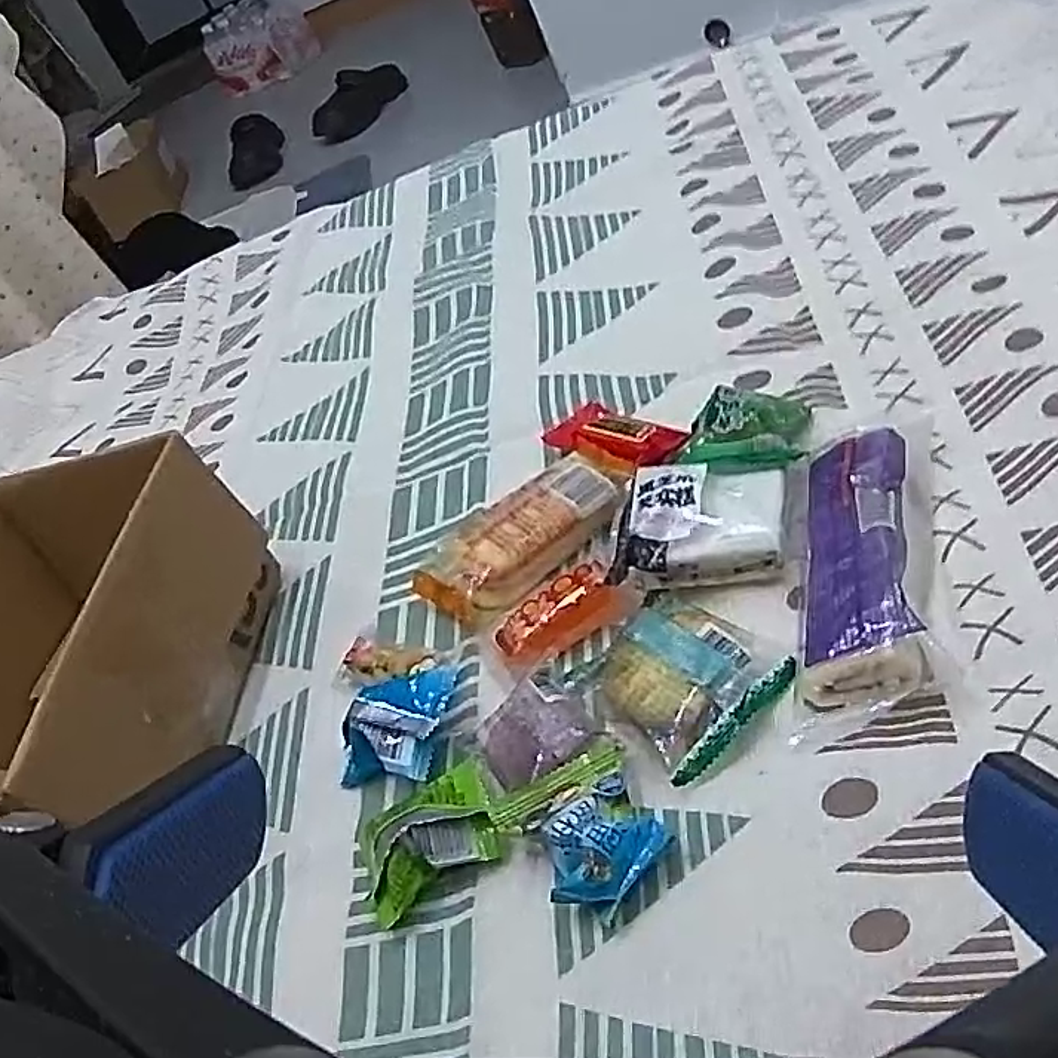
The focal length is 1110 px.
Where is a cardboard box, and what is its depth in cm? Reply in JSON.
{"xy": [73, 649], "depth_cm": 39.0}
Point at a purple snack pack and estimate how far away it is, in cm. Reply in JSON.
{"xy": [864, 628], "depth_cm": 36.3}
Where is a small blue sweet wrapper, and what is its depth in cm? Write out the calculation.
Position in the image: (395, 729)
Edge pixels: (399, 678), (399, 775)
Span in pixels = 775 - 678 = 97 px
Actual span ~ 3.8 cm
Depth = focal length * actual span / span in pixels = 1110 * 3.8 / 97 = 43.5 cm
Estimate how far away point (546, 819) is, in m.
0.36
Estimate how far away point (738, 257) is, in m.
0.59
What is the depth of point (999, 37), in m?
0.63
